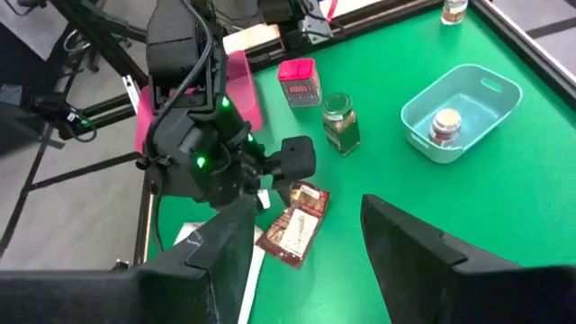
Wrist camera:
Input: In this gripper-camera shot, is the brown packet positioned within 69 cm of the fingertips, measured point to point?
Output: yes
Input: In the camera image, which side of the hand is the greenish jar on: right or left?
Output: right
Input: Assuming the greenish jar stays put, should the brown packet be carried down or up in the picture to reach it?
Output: up
